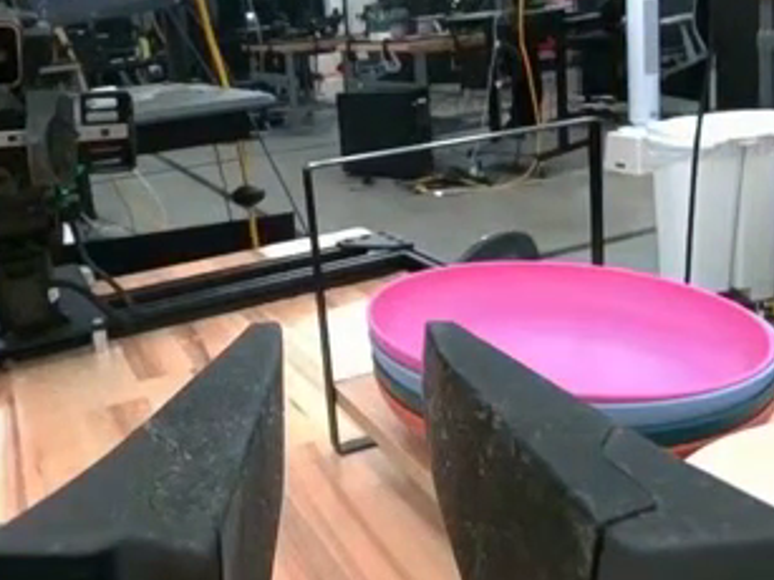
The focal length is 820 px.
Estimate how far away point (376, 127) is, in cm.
457.5
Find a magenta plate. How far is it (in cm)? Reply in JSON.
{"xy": [623, 334], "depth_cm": 45.4}
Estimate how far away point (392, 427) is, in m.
0.432
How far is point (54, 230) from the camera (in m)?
0.695
